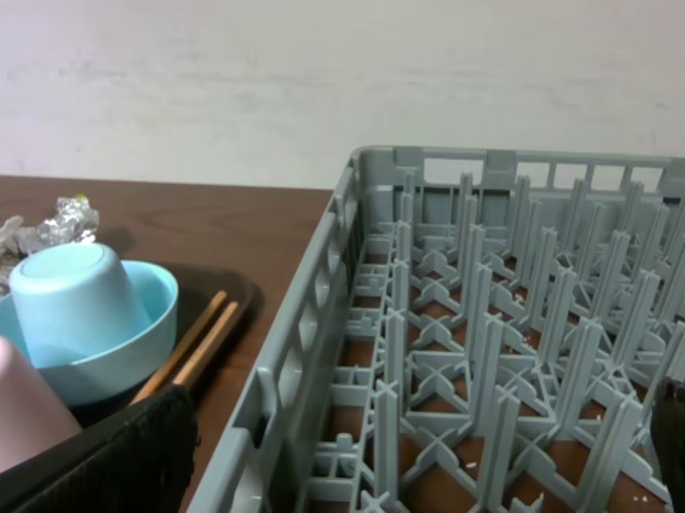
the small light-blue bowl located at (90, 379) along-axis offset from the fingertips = 14.8 centimetres
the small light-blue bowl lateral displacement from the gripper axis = 19.7 centimetres to the left
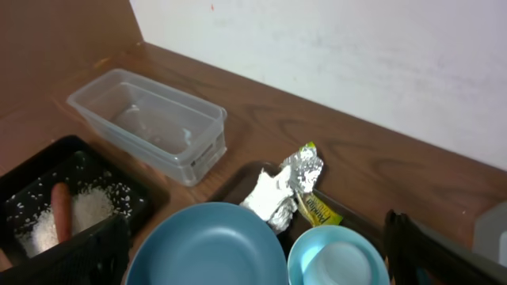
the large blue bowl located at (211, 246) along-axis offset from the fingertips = 21.4 centimetres
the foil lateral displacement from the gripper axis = 8.9 centimetres to the right
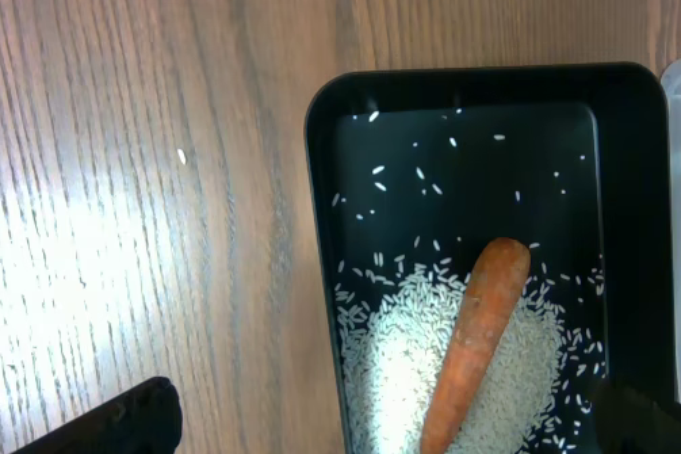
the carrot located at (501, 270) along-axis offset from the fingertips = 12.3 centimetres
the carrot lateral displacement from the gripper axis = 6.1 centimetres to the right
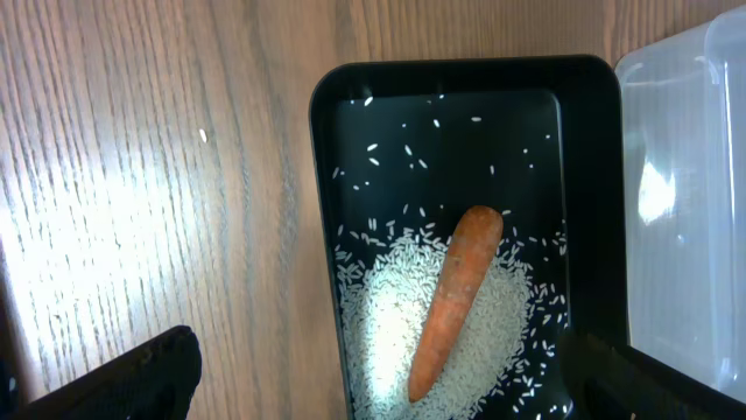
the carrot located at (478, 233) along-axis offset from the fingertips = 12.4 centimetres
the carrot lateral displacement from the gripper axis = 6.1 centimetres to the right
